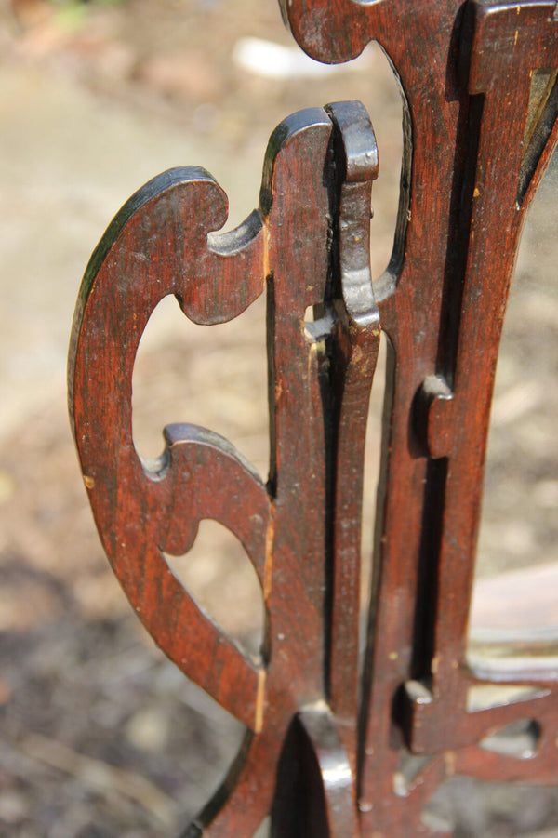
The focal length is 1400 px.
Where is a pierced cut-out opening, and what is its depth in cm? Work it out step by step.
Pixel: (370, 489)
Opposite edges: (362, 662), (381, 336)
Span in pixels = sqrt((381 - 362)^2 + (662 - 336)^2) = 327 px
Physical span ≈ 7.7 cm
Depth = focal length * physical span / span in pixels = 1400 * 7.7 / 327 = 33.0 cm
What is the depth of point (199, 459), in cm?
17.1
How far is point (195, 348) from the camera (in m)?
0.377
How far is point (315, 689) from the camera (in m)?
0.190
